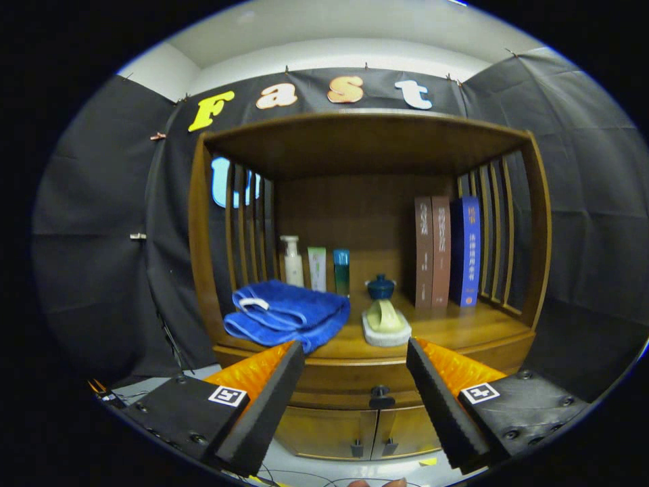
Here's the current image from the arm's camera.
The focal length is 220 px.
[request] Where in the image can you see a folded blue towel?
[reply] (289, 314)
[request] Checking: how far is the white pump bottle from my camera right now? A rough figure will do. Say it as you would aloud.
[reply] Fifty-two centimetres
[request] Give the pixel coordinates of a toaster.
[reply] No toaster visible
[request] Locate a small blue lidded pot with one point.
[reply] (381, 286)
